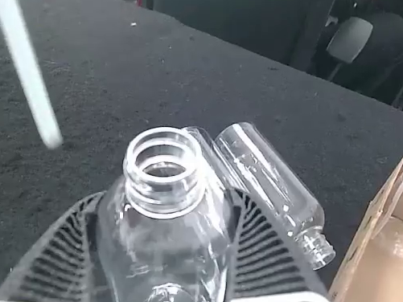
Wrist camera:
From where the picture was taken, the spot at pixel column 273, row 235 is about 10.2cm away.
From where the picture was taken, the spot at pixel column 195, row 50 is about 39.8cm away.
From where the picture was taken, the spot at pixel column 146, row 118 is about 30.8cm away.
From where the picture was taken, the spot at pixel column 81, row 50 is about 36.5cm away.
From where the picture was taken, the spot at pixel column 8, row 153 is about 25.9cm away.
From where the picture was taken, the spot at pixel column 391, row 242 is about 25.7cm away.
